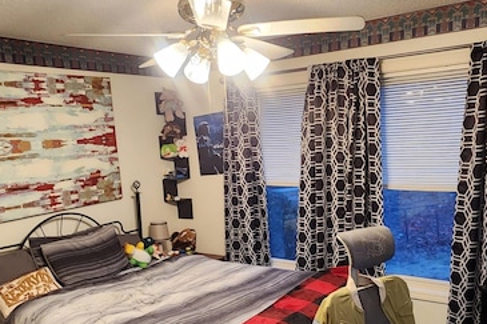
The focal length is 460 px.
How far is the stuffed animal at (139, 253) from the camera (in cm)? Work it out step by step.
Endpoints: (124, 251), (153, 251)
Real span ≈ 25.6 cm
Span in pixels = 153 − 124 = 29 px
Depth = focal length × real span / span in pixels = 460 × 25.6 / 29 = 406.1 cm
